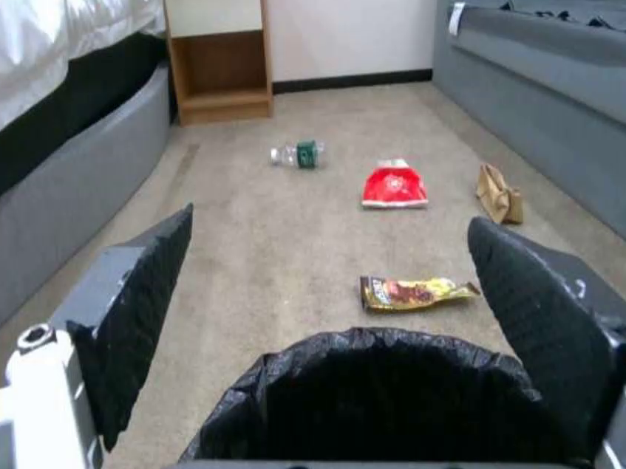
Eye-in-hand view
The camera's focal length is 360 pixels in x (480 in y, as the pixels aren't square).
The range from the camera to the spot at x=435, y=322 is 0.65m.
From the lens, the spot at x=408, y=88 is about 1.78m away.
From where the picture was taken, the spot at x=440, y=42 is about 1.71m away.
The spot at x=428, y=182 has a depth from the camera of 1.05m.
Comparing the spot at x=288, y=363 and the spot at x=445, y=55, the smaller distance from the camera belongs to the spot at x=288, y=363.
Straight-line distance, the spot at x=408, y=88 to the spot at x=435, y=322: 1.32m.
From where the picture was taken, the spot at x=281, y=61 is about 1.78m away.
